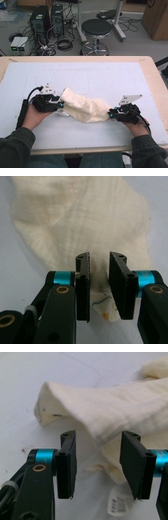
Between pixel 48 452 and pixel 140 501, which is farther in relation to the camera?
pixel 140 501

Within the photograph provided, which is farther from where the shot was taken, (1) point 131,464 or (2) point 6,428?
(2) point 6,428

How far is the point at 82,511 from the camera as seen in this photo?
138 mm

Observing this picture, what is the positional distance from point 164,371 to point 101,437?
0.165m

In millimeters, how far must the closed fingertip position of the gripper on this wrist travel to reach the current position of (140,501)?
76

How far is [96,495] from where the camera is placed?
145mm

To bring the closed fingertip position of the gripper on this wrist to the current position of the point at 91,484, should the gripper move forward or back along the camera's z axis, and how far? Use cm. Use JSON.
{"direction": "forward", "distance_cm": 3.7}

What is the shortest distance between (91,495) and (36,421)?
111 mm

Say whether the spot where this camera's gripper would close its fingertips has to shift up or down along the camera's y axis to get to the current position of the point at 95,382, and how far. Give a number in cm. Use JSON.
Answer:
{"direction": "up", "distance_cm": 8.9}

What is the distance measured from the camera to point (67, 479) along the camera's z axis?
0.076 meters

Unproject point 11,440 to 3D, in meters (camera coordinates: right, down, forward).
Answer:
(-0.084, 0.005, 0.177)

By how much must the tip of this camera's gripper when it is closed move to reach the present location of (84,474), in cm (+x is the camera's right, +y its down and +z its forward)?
(-0.9, 3.2, 4.3)

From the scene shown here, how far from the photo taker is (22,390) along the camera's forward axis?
221 mm

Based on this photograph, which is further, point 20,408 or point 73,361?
point 73,361

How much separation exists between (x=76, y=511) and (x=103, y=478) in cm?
4.0

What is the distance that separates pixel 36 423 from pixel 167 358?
0.659ft

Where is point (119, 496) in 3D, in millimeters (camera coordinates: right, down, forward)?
(34, 58, 145)

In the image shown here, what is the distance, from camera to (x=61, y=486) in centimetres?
7.7

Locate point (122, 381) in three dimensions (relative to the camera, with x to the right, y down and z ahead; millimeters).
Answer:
(58, -84, 232)

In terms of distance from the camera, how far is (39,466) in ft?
0.234

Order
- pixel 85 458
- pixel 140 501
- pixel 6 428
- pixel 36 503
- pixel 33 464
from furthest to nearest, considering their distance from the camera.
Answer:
pixel 6 428 → pixel 85 458 → pixel 140 501 → pixel 33 464 → pixel 36 503

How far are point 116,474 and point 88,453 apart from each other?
1.46 inches

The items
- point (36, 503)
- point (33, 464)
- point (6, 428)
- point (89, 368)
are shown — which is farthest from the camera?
point (89, 368)

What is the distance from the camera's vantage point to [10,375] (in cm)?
23.8

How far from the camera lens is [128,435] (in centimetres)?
9.5

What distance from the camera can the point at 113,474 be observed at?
153mm

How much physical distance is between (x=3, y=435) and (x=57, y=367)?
0.464 ft
